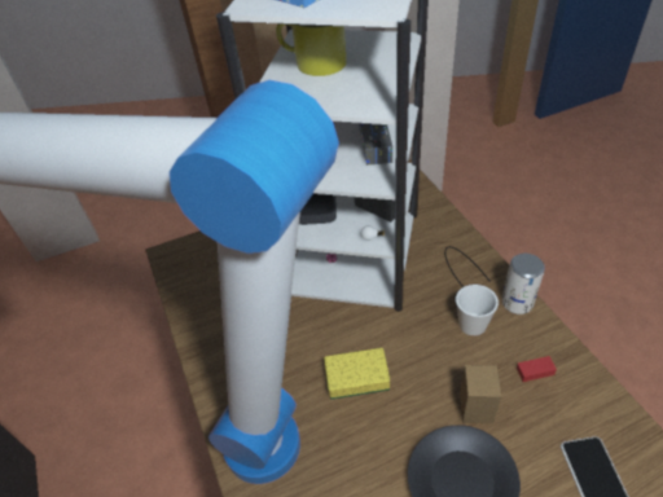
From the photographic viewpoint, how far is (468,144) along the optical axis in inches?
112.05

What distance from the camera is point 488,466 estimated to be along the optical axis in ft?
3.011

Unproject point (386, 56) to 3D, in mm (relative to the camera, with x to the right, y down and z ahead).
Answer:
(98, -339, 988)

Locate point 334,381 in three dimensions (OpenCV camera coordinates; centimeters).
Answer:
(0.7, 24.6, 102.1)

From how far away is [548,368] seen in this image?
1020 mm

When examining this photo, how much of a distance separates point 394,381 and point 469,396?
17.8 centimetres

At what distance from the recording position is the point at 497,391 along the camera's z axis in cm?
91.0

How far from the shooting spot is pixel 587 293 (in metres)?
2.121

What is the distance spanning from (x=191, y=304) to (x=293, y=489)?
0.477 m

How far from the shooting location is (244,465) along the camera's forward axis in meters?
0.913

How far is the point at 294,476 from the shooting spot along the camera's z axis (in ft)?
3.081

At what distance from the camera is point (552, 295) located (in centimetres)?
212.6

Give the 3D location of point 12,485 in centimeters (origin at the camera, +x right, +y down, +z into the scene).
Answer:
(-89.9, 67.2, 159.5)

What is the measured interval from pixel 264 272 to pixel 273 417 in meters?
0.387

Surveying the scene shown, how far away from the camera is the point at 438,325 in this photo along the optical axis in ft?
3.718

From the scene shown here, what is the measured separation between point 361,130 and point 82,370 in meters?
1.554

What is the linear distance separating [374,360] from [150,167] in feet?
2.200

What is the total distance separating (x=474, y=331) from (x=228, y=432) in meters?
0.520
